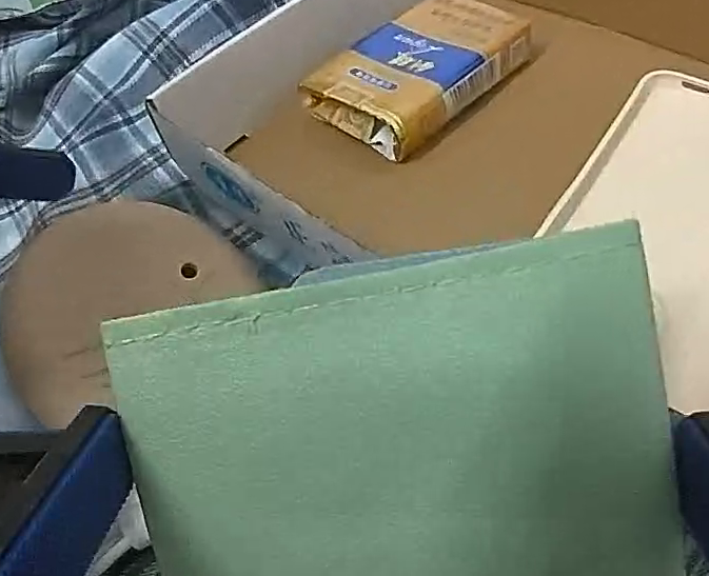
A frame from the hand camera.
Query: is there a green felt pouch here
Result: yes
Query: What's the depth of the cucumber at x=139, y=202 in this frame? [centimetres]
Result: I can't answer that: there isn't a cucumber in the photo.
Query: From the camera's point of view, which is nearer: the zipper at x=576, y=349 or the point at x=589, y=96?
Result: I can't find the zipper in this picture.
